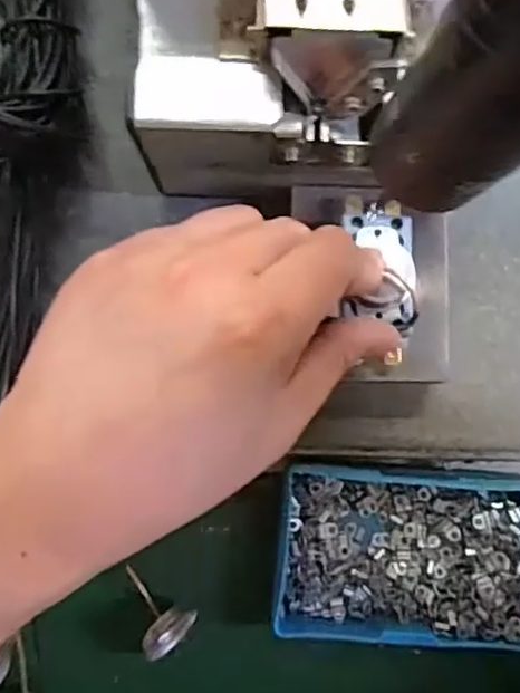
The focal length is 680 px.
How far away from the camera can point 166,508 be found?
200 mm

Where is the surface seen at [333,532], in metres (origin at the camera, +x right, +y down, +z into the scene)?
(0.033, 0.083, 0.313)

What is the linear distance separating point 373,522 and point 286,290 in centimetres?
16.4

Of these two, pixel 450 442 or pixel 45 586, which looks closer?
pixel 45 586

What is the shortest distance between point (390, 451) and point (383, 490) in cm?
2.2

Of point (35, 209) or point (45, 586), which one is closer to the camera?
point (45, 586)

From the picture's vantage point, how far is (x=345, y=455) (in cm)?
30.3

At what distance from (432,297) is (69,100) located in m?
0.169

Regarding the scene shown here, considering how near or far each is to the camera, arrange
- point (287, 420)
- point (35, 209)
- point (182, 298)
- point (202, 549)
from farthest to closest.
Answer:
point (202, 549) > point (35, 209) > point (287, 420) > point (182, 298)

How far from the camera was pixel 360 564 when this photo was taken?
12.39 inches

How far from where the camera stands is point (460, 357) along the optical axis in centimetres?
29.7

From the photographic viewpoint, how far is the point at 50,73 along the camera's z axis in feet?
0.915

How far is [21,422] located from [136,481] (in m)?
0.038

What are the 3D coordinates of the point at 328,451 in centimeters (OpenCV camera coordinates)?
(3.0, 4.5, 30.1)

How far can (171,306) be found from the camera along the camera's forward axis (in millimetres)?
192

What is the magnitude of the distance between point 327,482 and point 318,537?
24 millimetres

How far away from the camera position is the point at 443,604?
30.7 cm

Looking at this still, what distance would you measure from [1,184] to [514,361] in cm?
23.1

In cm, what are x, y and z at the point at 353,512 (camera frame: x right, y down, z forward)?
(4.3, 7.5, 31.5)

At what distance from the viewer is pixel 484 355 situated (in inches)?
11.72

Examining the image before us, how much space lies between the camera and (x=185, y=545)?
326 millimetres

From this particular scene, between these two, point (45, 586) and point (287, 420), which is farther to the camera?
point (287, 420)

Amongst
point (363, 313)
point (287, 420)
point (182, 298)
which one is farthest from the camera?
point (363, 313)
